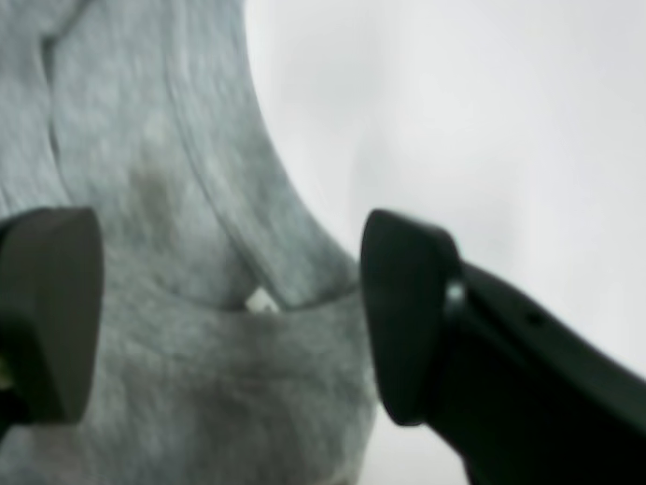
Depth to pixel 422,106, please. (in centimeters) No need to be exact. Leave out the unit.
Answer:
22
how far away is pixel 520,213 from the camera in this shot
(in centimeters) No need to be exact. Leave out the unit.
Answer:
22
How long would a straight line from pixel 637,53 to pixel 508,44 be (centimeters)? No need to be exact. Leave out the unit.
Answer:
5
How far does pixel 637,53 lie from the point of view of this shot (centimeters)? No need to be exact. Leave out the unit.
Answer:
23
